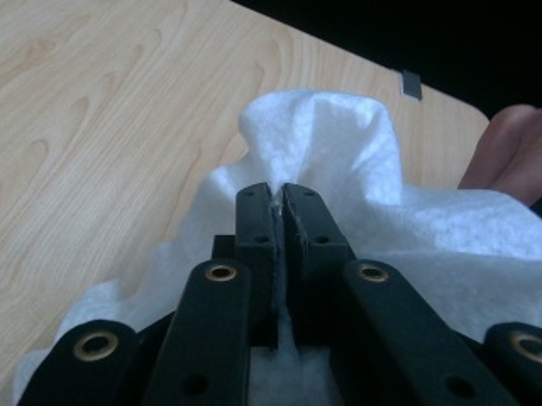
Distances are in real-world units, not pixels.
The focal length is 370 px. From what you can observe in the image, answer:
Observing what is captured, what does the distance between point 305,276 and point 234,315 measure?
0.076 feet

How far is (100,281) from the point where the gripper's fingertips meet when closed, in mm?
125

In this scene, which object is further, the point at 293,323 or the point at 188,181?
the point at 188,181

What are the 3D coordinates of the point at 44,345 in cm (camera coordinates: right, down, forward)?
(-10.8, 6.8, 16.5)

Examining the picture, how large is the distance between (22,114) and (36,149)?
3.4cm

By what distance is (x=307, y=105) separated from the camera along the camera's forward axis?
0.410ft

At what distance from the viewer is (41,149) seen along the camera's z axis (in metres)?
0.22

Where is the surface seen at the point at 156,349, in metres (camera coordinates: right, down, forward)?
(-0.021, 0.026, 0.064)

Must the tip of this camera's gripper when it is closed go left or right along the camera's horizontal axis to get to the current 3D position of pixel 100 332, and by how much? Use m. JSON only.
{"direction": "left", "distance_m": 0.029}

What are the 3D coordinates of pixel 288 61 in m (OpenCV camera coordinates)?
(0.017, -0.140, 0.366)

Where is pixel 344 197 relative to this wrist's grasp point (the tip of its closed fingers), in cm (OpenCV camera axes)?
(2.3, -0.9, 1.0)

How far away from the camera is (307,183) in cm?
12.8

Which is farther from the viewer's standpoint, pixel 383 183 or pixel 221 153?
pixel 221 153

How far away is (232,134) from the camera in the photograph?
0.931ft

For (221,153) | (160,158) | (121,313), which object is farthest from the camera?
(221,153)

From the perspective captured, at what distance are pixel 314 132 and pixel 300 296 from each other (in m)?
0.07

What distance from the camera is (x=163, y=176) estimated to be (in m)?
0.24

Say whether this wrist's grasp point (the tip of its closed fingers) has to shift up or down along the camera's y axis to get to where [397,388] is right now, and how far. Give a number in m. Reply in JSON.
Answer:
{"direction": "down", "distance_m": 0.019}

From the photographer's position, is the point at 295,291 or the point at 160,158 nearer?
the point at 295,291

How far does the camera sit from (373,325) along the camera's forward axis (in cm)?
6.0

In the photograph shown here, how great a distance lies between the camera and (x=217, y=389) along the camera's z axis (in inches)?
1.84

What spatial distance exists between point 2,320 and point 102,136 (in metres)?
0.13

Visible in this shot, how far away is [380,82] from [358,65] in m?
0.03

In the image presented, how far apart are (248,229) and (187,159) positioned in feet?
0.60

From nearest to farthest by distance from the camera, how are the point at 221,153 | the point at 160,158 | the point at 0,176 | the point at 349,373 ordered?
the point at 349,373 → the point at 0,176 → the point at 160,158 → the point at 221,153

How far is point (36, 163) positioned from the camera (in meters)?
0.22

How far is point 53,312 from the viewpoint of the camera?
0.17 m
